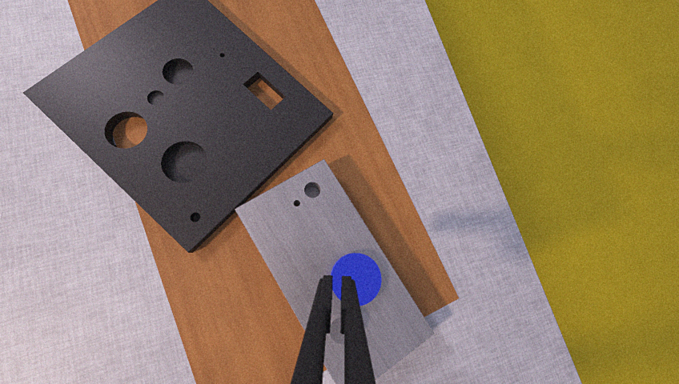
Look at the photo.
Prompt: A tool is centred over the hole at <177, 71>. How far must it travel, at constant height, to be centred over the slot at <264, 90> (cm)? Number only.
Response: 8

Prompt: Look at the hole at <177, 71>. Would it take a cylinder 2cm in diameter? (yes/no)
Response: Yes.

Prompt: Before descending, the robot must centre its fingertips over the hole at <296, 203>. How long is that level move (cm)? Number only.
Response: 7

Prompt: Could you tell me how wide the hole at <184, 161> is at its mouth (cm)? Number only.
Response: 4

